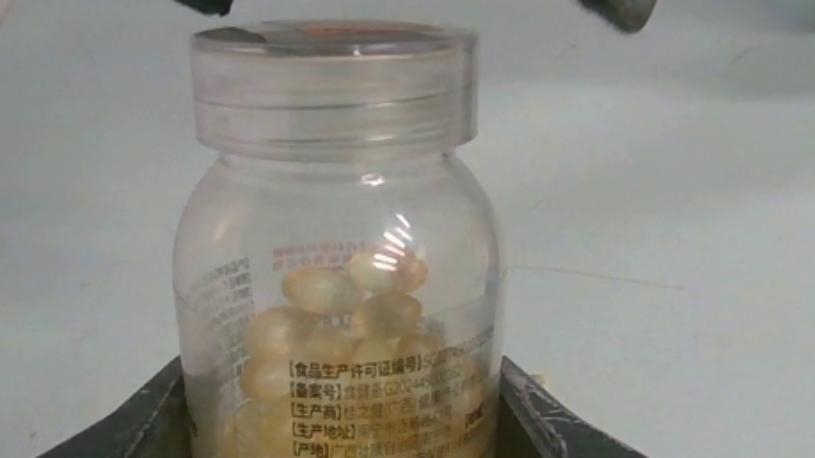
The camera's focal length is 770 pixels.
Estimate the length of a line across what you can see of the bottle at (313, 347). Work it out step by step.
True size ≈ 4.7 cm
Edges: (181, 347), (498, 347)
Apparent size = 498 - 181 = 317 px
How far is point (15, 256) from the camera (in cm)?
55.3
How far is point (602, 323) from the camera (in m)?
0.39
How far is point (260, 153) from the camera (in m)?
0.10
